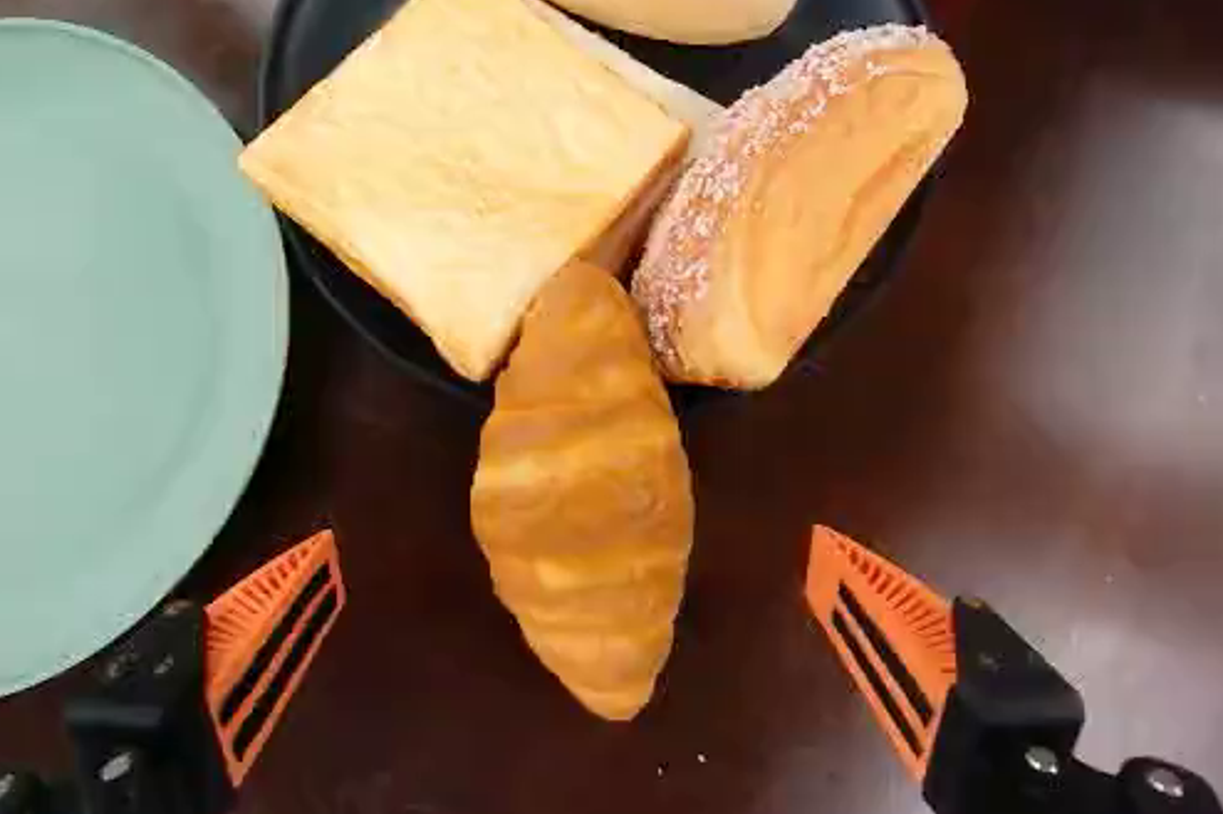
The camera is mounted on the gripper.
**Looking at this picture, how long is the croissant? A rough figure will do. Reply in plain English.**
That's around 14 centimeters.

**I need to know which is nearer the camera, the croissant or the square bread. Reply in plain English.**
The nearer one is the croissant.

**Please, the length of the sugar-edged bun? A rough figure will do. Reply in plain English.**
Best guess, 13 centimeters.

